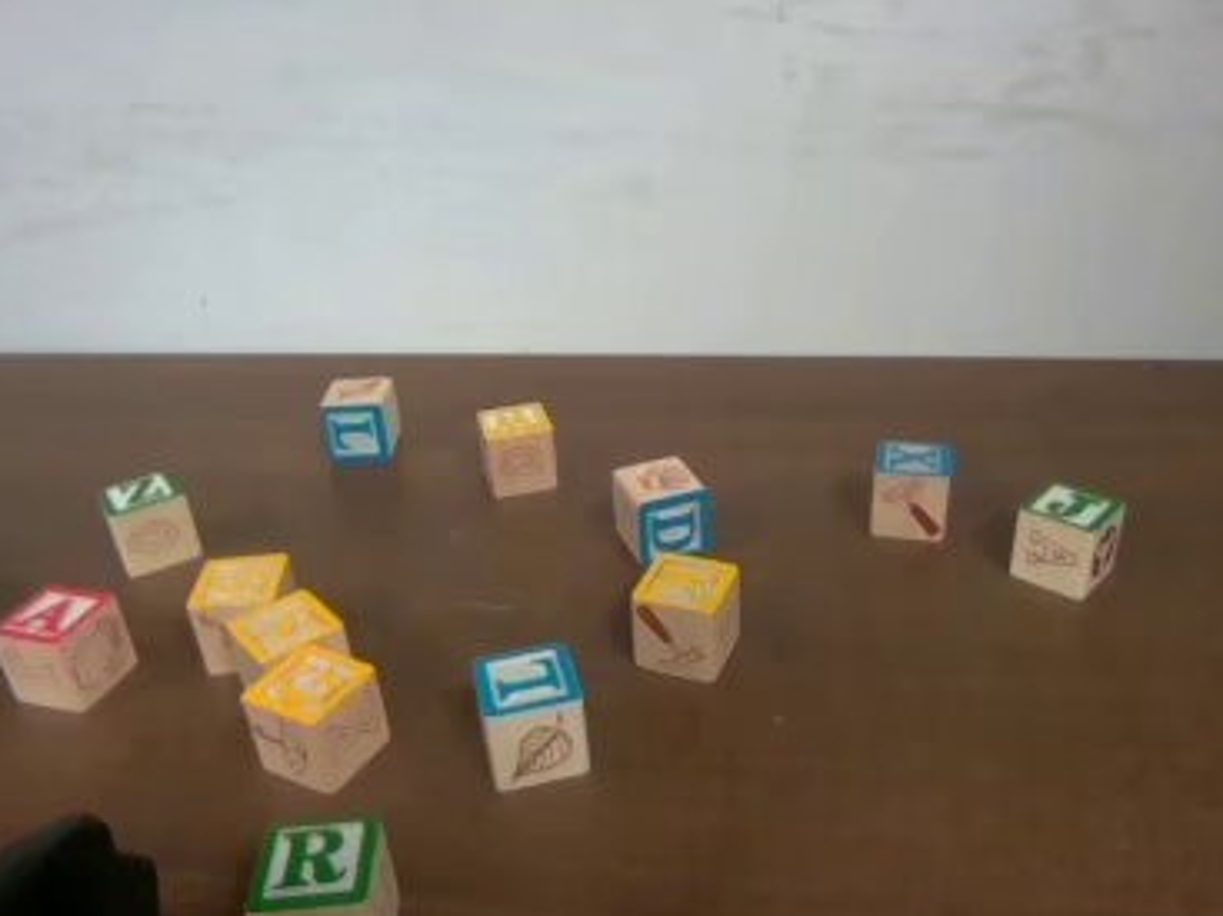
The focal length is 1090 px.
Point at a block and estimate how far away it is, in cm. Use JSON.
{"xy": [318, 911], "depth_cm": 26.6}
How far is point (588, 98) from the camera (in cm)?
57.8
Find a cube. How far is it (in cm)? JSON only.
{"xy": [1068, 541], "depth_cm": 41.3}
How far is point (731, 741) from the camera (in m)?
0.35
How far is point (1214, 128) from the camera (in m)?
0.55
